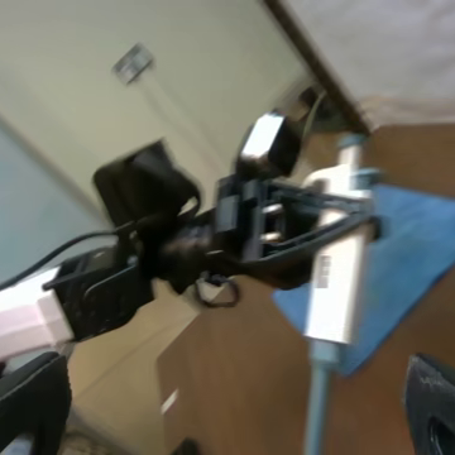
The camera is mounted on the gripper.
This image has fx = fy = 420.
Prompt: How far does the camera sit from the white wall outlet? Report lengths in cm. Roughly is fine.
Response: 159 cm

